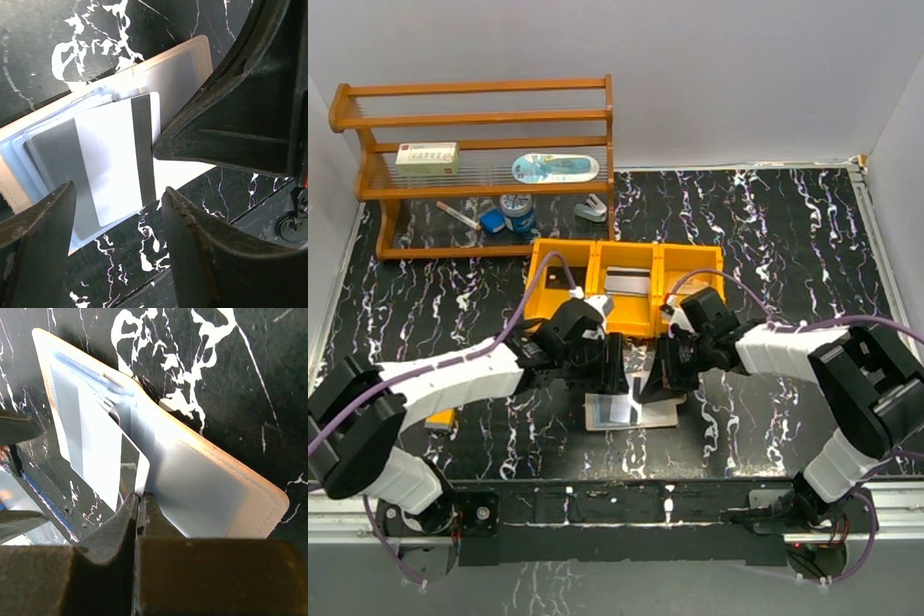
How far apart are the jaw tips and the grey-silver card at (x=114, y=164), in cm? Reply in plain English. Distance from the fingertips to the grey-silver card at (x=114, y=164): 3.3 cm.
